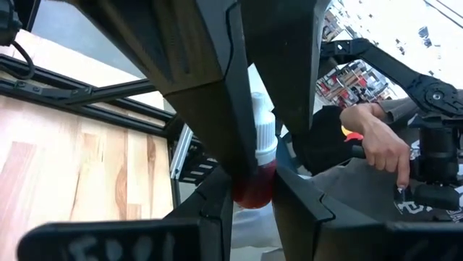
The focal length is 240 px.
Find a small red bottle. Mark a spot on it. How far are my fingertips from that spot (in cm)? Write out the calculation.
Where the fingertips would meet: at (255, 173), depth ≈ 11.0 cm
Small red bottle: at (253, 187), depth ≈ 9.3 cm
Forward = object depth - fingertip depth = 9.3 - 11.0 = -1.7 cm
Right of the fingertips ≈ -0.2 cm
Down from the fingertips ≈ 0.2 cm
Distance = sqrt(forward^2 + right^2 + down^2) = sqrt((-1.7)^2 + (-0.2)^2 + 0.2^2) = 1.7 cm
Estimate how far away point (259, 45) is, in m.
0.112
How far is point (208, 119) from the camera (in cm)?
7.0
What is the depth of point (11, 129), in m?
0.365
